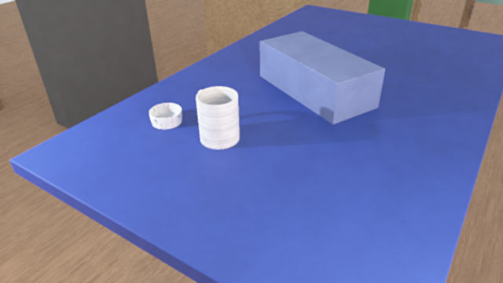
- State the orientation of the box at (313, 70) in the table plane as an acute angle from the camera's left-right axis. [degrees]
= 59
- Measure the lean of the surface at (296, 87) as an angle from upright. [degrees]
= 0
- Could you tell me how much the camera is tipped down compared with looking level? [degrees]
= 34
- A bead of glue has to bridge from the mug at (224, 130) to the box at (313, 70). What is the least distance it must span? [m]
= 0.162
